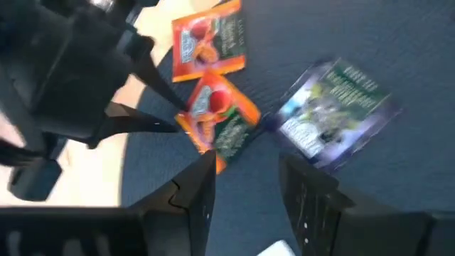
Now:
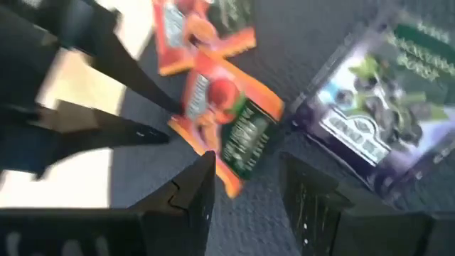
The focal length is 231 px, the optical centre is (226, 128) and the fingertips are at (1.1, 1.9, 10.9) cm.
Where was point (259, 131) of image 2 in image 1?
[242, 130]
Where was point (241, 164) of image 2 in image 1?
[227, 152]
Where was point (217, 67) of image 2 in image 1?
[217, 81]
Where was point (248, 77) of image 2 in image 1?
[238, 91]
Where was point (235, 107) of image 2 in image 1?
[227, 111]
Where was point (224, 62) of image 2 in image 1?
[222, 78]
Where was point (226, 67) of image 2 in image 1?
[223, 82]
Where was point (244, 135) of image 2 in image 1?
[232, 132]
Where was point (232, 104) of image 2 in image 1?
[225, 109]
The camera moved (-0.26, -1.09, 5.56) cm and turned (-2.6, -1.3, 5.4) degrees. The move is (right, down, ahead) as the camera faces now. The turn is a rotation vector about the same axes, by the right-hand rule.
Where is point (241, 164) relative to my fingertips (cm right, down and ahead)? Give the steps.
Match in image 1: (227, 152)
Lens distortion: small
With the camera's turn undone = (227, 152) rotated by (2.6, 1.3, -5.4) degrees = (234, 141)
Parallax in y = 141 - 164 = -23 px
Pixels from centre = 141 - 128 = 13 px
Depth = (focal length · move down - pixels from centre · move ahead) / parallax = (231 · (-1.09) - 13 · 5.56) / (-23) = (-251.79 - 72.28) / (-23) = -324.07 / (-23) = 14.1 cm
Right of the camera = (x - centre x) · depth / focal length = (241 - 226) · 14.1 / 231 = 0.9 cm
Down from the camera = (y - centre y) · depth / focal length = (164 - 128) · 14.1 / 231 = 2.2 cm
From the fingertips = (right, down, depth) - fingertips = (0.9, 2.2, 14.1) - (1.1, 1.9, 10.9) = (-0.2, 0.3, 3.2) cm
Between the fingers? no
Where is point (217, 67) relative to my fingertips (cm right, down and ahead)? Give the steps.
Match in image 1: (217, 81)
Lens distortion: small
With the camera's turn undone = (217, 81) rotated by (2.6, 1.3, -5.4) degrees = (217, 71)
Parallax in y = 71 - 67 = 4 px, too small to triangulate
Depth by eye ≈ 14.3 cm
Right of the camera = (x - centre x) · depth / focal length = (217 - 226) · 14.3 / 231 = -0.6 cm
Down from the camera = (y - centre y) · depth / focal length = (67 - 128) · 14.3 / 231 = -3.8 cm
From the fingertips = (right, down, depth) - fingertips = (-0.6, -3.8, 14.3) - (1.1, 1.9, 10.9) = (-1.7, -5.7, 3.4) cm
Between the fingers? no
